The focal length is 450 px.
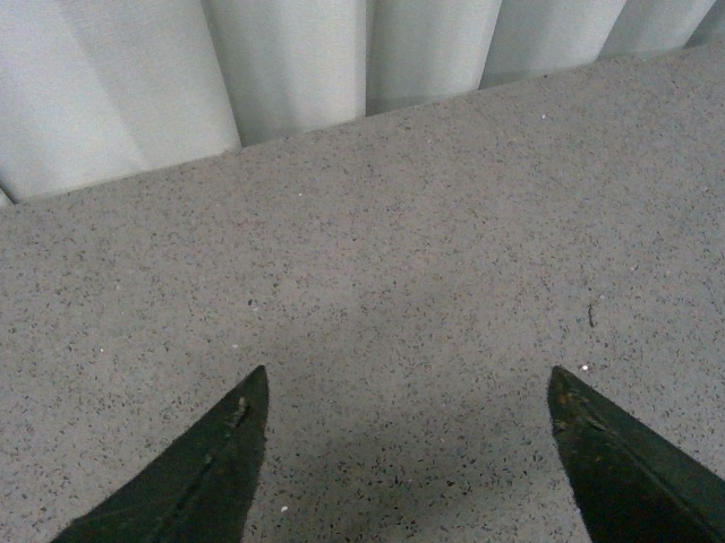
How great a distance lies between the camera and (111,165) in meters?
0.33

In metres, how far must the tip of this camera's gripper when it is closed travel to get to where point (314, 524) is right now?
0.16

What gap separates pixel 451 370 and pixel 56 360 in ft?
0.75

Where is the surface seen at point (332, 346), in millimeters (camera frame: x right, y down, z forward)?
(-18, 41, 268)

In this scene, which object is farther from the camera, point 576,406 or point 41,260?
point 41,260

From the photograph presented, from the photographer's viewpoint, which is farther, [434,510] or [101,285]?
[101,285]

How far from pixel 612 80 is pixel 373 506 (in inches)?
15.92

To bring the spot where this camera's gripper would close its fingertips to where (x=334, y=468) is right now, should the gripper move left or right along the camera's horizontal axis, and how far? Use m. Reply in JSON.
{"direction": "left", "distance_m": 0.022}

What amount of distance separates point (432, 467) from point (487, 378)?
60mm

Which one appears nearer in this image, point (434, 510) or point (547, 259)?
point (434, 510)

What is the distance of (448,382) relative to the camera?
0.26 metres

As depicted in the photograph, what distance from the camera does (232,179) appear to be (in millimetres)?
331

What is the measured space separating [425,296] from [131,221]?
20.7 centimetres

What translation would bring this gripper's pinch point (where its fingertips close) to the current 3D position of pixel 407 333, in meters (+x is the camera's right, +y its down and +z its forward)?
(0.019, 0.011, 0.173)

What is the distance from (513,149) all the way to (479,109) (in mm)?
51

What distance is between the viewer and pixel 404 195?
0.33 meters

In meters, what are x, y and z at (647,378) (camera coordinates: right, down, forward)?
(0.167, 0.060, 0.263)

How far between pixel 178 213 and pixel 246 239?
5.5 centimetres

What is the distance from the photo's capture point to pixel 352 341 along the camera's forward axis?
0.887ft

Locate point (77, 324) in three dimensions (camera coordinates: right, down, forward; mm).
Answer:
(-173, 29, 271)

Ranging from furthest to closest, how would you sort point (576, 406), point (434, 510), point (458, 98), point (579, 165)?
point (458, 98) > point (579, 165) > point (434, 510) > point (576, 406)

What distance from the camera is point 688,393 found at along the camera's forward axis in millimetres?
259

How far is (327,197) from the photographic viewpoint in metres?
0.33

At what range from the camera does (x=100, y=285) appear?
0.28 metres

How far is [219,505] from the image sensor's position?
7.4cm

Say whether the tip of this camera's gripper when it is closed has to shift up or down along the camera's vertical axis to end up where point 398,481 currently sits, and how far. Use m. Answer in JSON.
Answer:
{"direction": "down", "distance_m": 0.083}

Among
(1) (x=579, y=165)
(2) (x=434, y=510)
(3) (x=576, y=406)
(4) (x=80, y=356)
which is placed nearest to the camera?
(3) (x=576, y=406)
